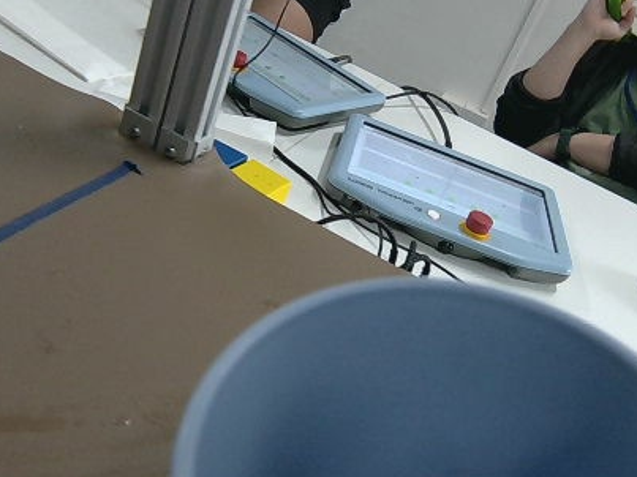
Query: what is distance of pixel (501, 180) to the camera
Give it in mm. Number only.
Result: 957
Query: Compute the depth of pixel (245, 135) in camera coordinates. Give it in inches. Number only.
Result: 33.5
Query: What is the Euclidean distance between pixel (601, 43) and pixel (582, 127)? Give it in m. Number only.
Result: 0.166
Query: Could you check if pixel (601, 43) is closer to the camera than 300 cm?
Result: Yes
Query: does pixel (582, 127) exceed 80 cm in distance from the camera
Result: Yes
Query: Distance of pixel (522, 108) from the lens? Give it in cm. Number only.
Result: 142.5
